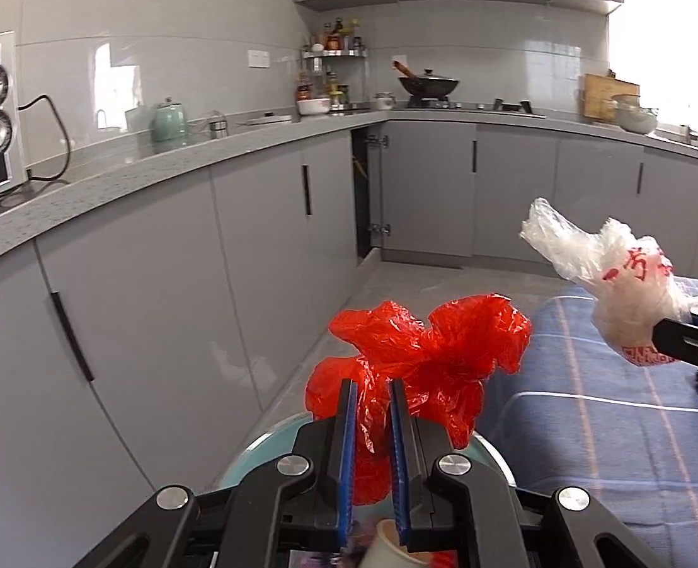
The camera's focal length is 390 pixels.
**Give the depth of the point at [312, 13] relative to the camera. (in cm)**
199.3 cm

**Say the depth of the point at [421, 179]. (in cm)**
179.3 cm

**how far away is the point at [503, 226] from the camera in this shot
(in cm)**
175.8 cm

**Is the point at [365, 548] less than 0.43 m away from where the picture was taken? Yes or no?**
yes

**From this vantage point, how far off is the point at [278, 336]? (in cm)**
106.5 cm

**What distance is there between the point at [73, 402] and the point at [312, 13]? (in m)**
2.417 m

